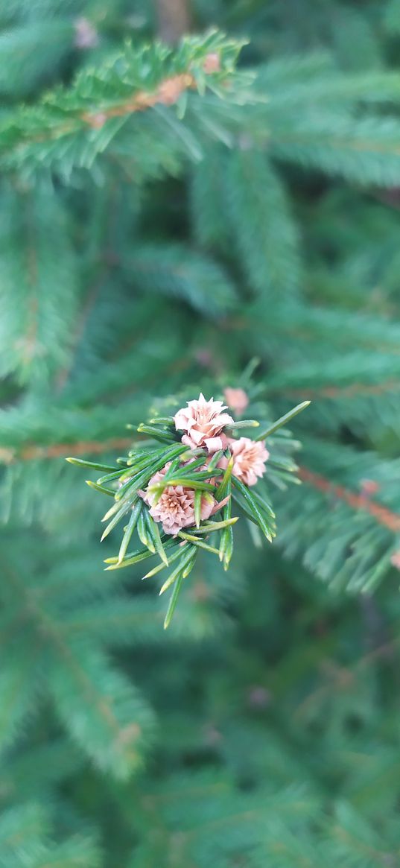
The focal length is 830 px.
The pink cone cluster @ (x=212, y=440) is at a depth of 15.7 cm.
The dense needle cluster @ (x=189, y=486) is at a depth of 14.5 cm.
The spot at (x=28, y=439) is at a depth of 20.3 cm.
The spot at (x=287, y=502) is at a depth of 22.4 cm.
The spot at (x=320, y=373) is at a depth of 22.9 cm.
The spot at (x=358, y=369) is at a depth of 22.4 cm.
